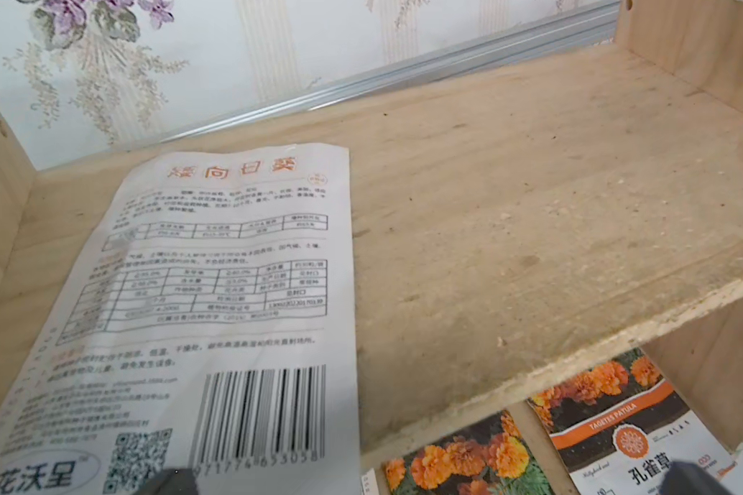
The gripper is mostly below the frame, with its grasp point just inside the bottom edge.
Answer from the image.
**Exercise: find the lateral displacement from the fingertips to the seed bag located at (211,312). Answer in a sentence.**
Measured left/right from the fingertips, the seed bag located at (211,312) sits 7.7cm left.

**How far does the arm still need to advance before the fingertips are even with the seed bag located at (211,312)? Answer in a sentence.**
The axial distance from the jaws to the seed bag located at (211,312) is 7.6cm.

